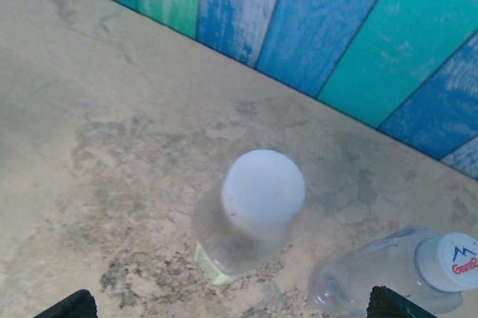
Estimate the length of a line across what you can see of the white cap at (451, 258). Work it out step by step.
Physical size ≈ 3.1 cm
Endpoints: (446, 235), (460, 291)
Size in pixels = √((460 − 446)² + (291 − 235)²) = 58 px
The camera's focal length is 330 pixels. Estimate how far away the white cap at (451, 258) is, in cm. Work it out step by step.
Distance = focal length × physical size ÷ size in pixels = 330 × 3.1 ÷ 58 = 17.6 cm
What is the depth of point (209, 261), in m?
0.23
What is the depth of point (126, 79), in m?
0.40
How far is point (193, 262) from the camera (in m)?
0.34
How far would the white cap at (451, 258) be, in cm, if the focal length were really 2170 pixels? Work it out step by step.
Distance = focal length × physical size ÷ size in pixels = 2170 × 3.1 ÷ 58 = 116.0 cm
